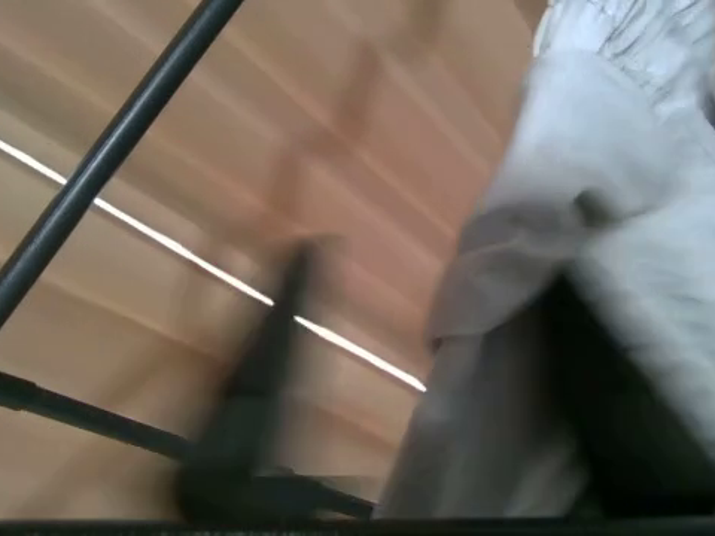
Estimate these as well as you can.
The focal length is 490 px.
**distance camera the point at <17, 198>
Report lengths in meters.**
~0.523 m

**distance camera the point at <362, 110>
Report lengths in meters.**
~0.705 m

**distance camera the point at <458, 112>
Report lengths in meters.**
~0.784 m

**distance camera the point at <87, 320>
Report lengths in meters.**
~0.622 m

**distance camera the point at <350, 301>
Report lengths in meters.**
~0.775 m

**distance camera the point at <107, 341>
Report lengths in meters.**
~0.636 m

